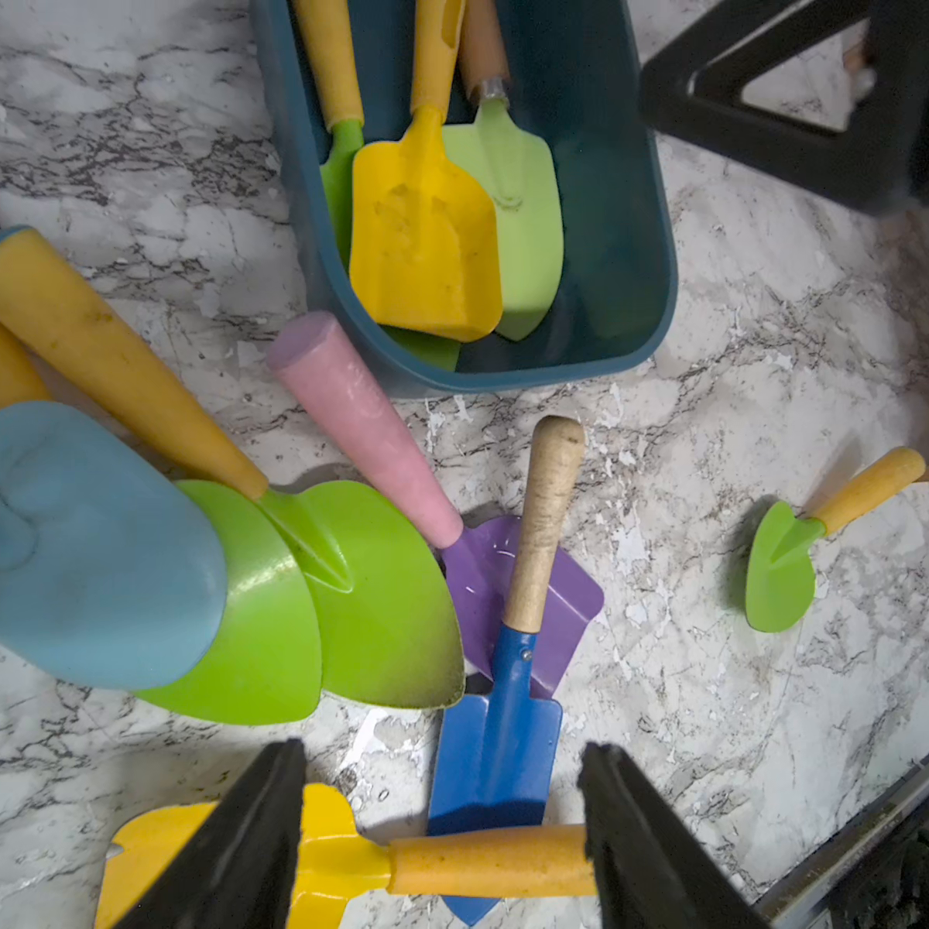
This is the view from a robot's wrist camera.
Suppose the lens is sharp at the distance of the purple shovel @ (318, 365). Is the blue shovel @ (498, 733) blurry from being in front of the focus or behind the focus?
behind the focus
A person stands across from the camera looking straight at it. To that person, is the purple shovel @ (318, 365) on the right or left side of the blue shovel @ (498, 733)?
right
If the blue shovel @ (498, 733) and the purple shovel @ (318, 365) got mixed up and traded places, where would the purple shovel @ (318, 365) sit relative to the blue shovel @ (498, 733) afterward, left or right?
right
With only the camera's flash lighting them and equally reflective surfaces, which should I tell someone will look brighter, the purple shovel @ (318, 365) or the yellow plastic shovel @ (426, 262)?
the purple shovel
